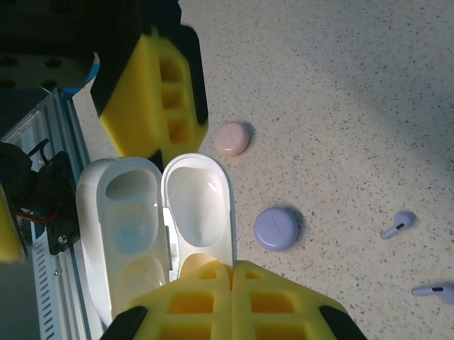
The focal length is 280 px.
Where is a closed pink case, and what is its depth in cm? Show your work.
Position in the image: (232, 138)
Opposite edges: (214, 139), (250, 139)
Apparent size = 250 - 214 = 36 px
Actual size: about 4.9 cm
Depth = focal length * actual size / apparent size = 280 * 4.9 / 36 = 38.1 cm
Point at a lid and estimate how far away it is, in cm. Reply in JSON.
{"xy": [200, 202], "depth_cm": 8.5}
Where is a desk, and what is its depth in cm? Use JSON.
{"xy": [355, 85], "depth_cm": 34.3}
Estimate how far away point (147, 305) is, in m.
0.064
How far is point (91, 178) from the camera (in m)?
0.075
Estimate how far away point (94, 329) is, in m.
0.369
